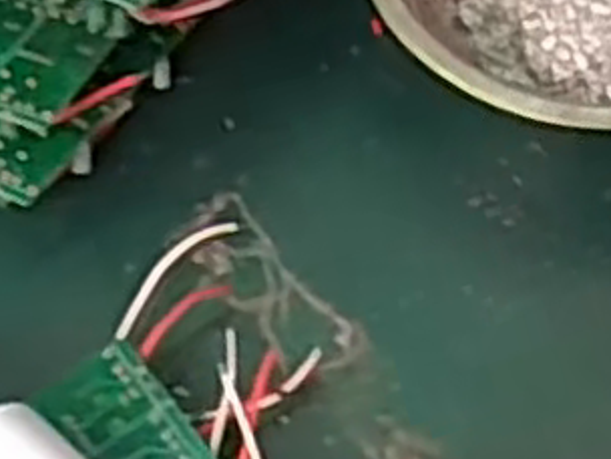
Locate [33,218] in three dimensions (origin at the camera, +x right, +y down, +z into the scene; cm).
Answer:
(-7.0, -0.3, 36.8)

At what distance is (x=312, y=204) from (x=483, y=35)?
76 millimetres

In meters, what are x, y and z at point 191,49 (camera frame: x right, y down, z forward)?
(-0.031, -0.051, 0.392)

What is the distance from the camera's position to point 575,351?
0.342 meters

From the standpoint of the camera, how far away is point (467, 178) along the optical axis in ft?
1.227

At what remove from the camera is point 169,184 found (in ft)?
1.232

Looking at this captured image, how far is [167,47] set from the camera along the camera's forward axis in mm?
382

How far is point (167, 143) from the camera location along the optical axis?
0.380m

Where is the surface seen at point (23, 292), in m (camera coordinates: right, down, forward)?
(-0.070, 0.016, 0.355)

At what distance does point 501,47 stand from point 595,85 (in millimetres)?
30

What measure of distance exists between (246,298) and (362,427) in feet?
0.151

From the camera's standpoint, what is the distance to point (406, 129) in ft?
1.259

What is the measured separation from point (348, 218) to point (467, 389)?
5.9 cm

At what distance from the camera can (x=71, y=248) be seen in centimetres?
36.4

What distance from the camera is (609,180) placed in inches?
14.59

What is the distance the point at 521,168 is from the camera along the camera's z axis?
1.230ft
